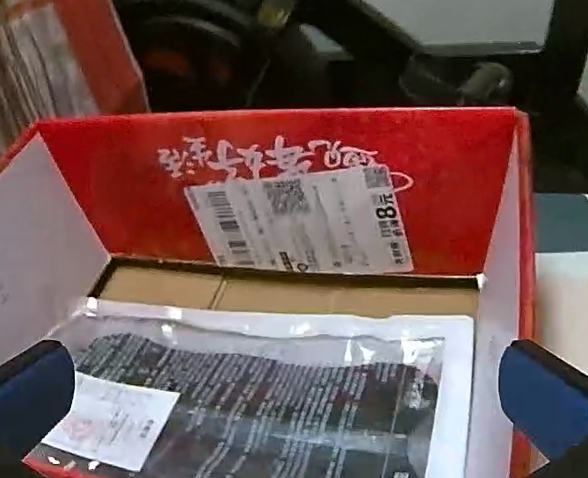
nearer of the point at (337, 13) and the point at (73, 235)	The point at (73, 235).
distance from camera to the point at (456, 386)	12.7 inches.
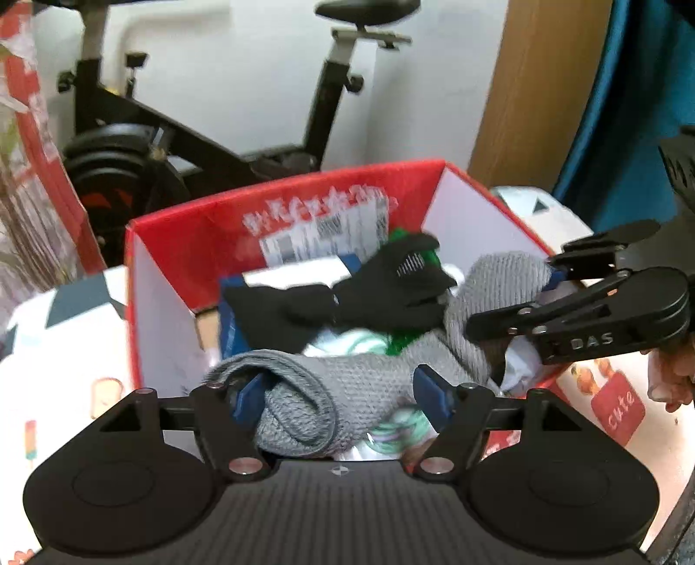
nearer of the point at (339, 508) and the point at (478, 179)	The point at (339, 508).
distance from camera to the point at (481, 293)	8.0 inches.
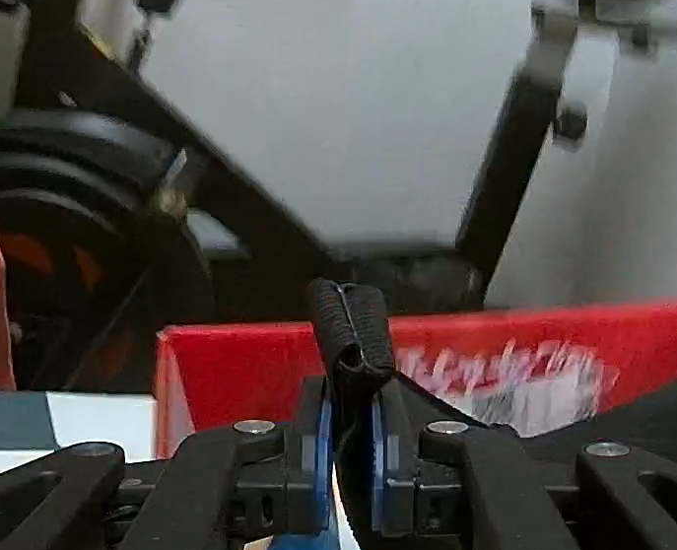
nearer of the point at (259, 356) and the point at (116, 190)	The point at (259, 356).
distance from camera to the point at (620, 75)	44.0 inches.
